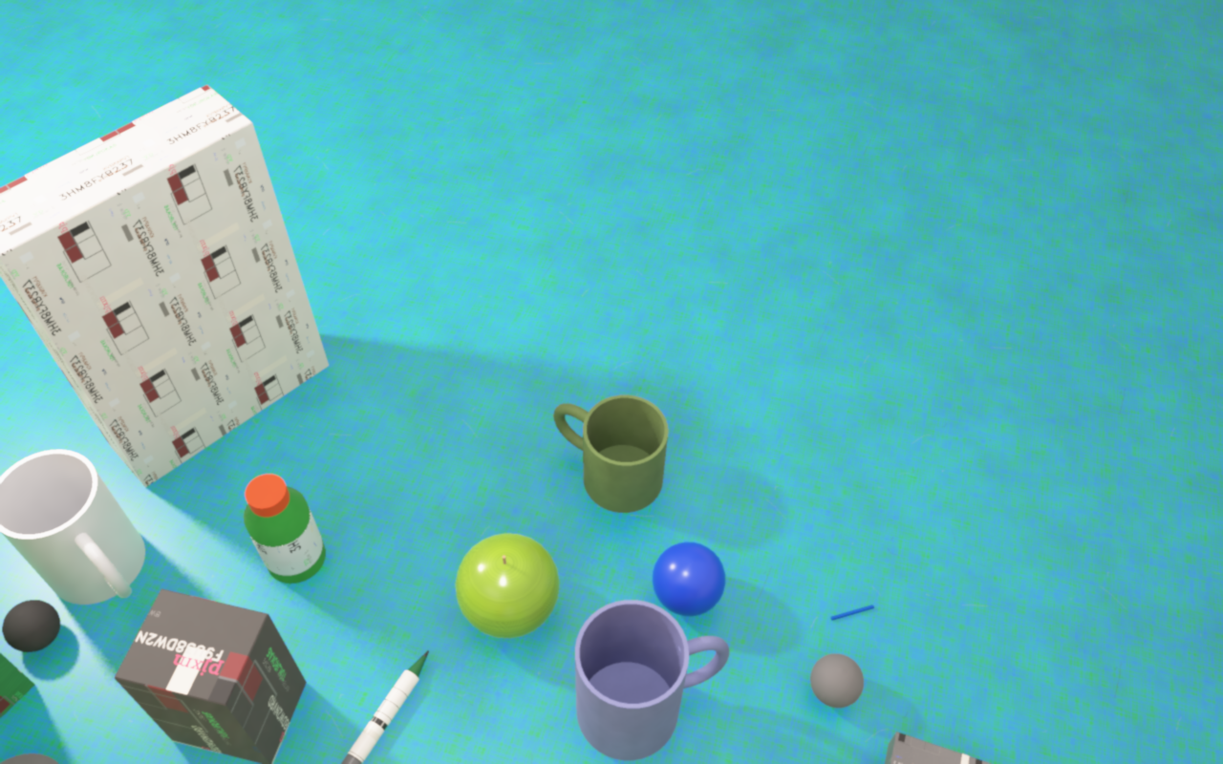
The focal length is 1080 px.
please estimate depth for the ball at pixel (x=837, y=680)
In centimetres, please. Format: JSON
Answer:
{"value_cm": 79.6}
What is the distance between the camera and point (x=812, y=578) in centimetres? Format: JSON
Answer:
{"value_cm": 88.8}
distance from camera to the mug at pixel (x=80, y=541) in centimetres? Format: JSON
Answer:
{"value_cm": 79.1}
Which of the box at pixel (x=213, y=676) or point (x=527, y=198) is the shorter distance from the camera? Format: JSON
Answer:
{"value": "box at pixel (x=213, y=676)"}
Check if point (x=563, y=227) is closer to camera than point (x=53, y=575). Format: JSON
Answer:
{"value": false}
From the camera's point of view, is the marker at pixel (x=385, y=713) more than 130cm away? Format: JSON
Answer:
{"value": false}
